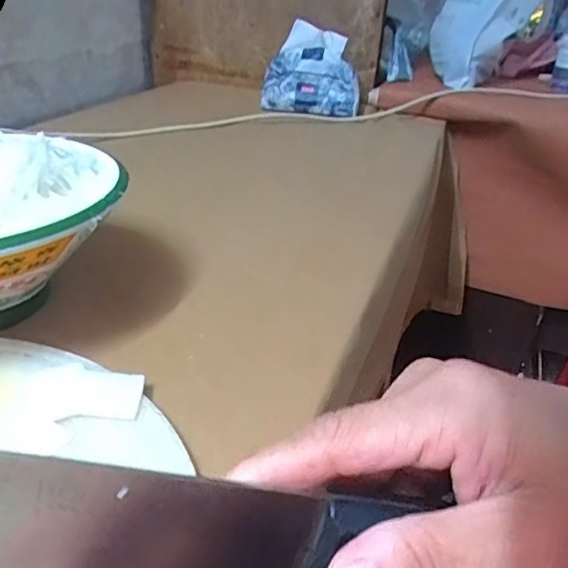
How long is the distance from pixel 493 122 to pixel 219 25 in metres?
0.59

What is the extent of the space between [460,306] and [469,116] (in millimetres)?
403

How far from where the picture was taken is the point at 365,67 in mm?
1130

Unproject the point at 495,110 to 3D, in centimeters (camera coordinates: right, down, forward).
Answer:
(37.8, -31.0, 101.2)

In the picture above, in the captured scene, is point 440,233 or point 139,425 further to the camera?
point 440,233

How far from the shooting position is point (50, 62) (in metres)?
1.04

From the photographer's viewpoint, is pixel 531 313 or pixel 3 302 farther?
pixel 531 313

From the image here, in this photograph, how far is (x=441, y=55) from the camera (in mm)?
1109

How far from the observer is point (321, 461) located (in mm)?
154

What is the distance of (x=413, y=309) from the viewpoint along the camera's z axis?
3.939 feet

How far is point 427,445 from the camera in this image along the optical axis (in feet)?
0.49

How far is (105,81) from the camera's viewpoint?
1165 mm

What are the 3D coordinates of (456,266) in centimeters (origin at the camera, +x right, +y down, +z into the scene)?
(35.7, -3.6, 117.1)

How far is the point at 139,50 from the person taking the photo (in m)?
1.27

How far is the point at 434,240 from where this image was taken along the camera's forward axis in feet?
3.63

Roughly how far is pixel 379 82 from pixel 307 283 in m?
0.46

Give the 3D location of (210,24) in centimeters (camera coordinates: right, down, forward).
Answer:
(-15.4, -54.5, 118.8)

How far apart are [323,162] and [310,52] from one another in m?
0.20

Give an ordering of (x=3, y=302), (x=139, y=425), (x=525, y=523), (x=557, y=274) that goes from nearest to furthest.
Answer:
(x=525, y=523) → (x=139, y=425) → (x=3, y=302) → (x=557, y=274)

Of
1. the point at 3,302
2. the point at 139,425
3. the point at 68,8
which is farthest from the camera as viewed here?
the point at 68,8

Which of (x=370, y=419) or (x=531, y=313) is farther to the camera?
(x=531, y=313)

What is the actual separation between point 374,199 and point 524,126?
0.31 m

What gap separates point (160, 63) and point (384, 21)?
51.3 cm
